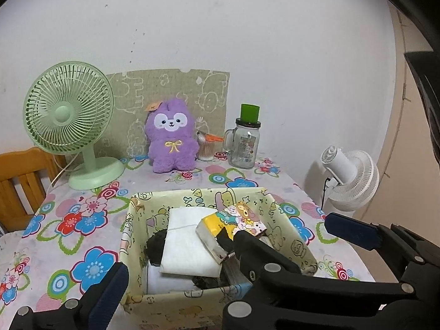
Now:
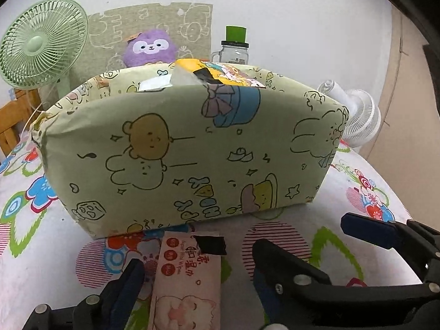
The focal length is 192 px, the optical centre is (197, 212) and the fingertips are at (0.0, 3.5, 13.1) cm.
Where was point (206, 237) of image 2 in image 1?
out of view
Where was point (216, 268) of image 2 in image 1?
out of view
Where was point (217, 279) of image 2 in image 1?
out of view
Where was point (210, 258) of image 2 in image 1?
out of view
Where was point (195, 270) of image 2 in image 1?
out of view
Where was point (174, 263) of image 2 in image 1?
out of view
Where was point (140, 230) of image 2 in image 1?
[173, 329]
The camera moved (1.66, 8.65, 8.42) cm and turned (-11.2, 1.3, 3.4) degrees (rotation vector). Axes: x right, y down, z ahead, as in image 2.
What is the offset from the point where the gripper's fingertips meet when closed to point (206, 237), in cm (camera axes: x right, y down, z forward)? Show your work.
Match in image 1: out of view, so can't triangulate
Depth by eye ~ 13.6 cm
Right of the camera = (x - centre x) * depth / focal length = (206 - 197) * 13.6 / 192 = 0.6 cm
Down from the camera = (y - centre y) * depth / focal length = (237 - 212) * 13.6 / 192 = 1.8 cm
From the fingertips = (right, down, depth) - fingertips = (0.6, 1.8, 13.6) - (0.0, 3.5, 13.1) = (0.6, -1.7, 0.5) cm
If I closed now, would that point be between the fingertips? maybe
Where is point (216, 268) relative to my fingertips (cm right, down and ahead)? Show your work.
Match in image 1: out of view, so can't triangulate
Depth by eye ~ 11.5 cm
Right of the camera ~ 1.2 cm
Down from the camera ~ 3.5 cm
From the fingertips = (right, down, depth) - fingertips = (1.2, 3.5, 11.5) - (0.0, 3.5, 13.1) = (1.2, 0.0, -1.6) cm
If I closed now, would that point be between the fingertips? yes
